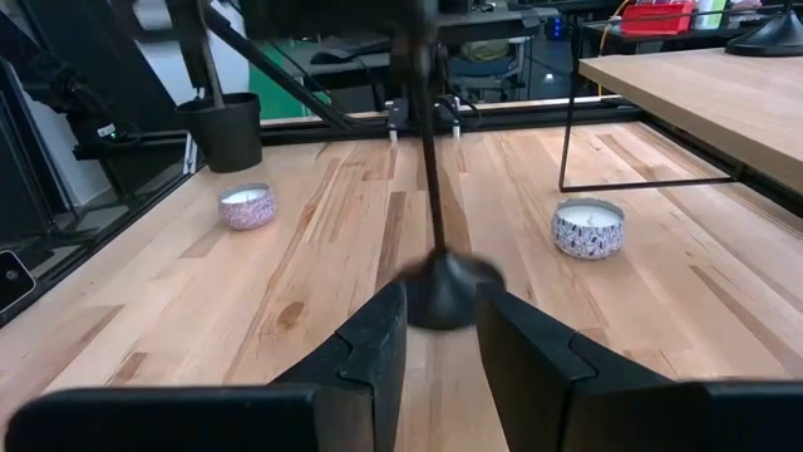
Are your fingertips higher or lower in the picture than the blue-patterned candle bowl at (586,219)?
lower
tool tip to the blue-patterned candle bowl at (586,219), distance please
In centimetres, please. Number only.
29.8
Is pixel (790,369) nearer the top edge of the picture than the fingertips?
no
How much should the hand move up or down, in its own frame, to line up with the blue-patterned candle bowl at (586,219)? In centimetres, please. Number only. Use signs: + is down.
6.6
